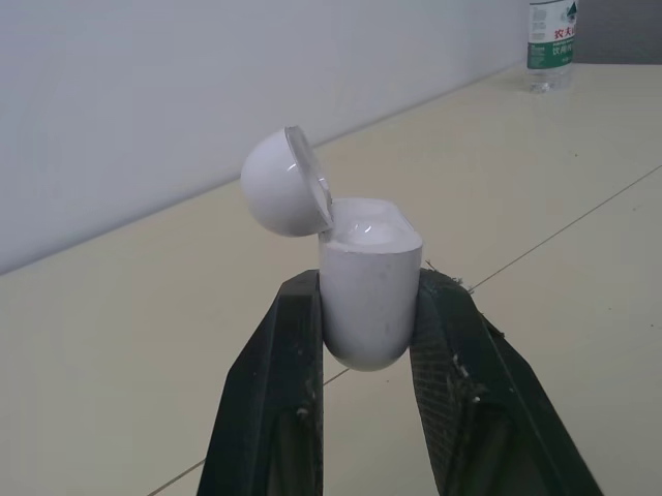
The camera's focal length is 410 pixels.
Measured from the camera, the case at [367, 321] is 0.078 m away.
The vector from the spot at pixel [375, 366] to the case at [367, 321] has a length of 0.011 m.
A straight line from the spot at pixel [417, 323] to the spot at pixel [290, 146] would be 0.043 m long.
